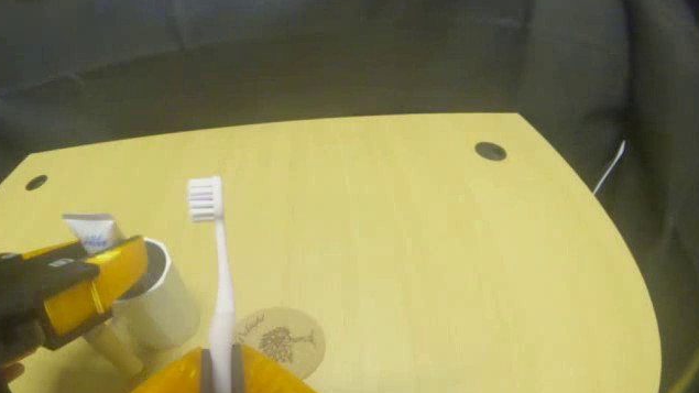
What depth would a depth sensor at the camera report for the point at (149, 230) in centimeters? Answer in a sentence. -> The estimated depth of the point at (149, 230) from the camera is 40.0 centimeters.
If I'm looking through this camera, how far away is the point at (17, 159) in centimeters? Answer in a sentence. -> The estimated depth of the point at (17, 159) from the camera is 61.3 centimeters.
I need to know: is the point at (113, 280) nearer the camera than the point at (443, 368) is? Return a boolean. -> True
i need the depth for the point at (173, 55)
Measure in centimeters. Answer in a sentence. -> The point at (173, 55) is at a depth of 54.2 centimeters.
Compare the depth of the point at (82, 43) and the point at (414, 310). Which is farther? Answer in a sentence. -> Checking the point at (82, 43) against the point at (414, 310), the farther from the camera turns out to be the point at (82, 43).
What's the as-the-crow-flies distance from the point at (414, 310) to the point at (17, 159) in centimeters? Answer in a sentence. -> The vector from the point at (414, 310) to the point at (17, 159) has a length of 98.9 centimeters.
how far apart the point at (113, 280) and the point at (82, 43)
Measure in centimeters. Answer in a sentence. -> Measured point to point, the point at (113, 280) and the point at (82, 43) are 64.1 centimeters apart.
